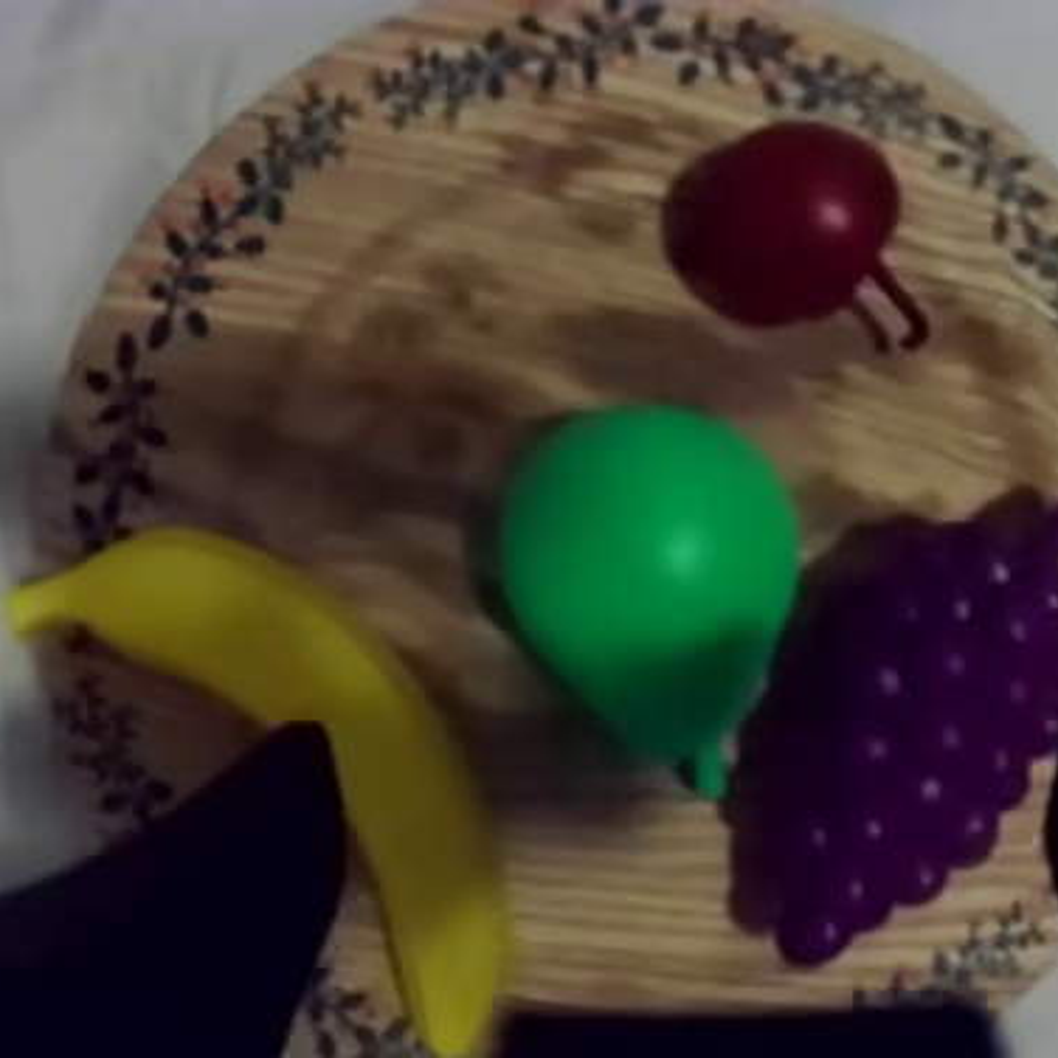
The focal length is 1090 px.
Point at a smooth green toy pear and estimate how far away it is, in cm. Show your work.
Location: (648, 516)
Edges: (588, 708), (702, 414)
Size in the image = sqrt((702 - 588)^2 + (708 - 414)^2) = 315 px
Actual size ≈ 6.9 cm
Distance from the camera = focal length * actual size / size in the image = 1090 * 6.9 / 315 = 23.9 cm
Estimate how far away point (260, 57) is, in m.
0.266
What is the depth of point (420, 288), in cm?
27.3
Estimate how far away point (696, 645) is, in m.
0.232
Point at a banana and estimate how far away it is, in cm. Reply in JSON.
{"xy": [204, 609], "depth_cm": 22.9}
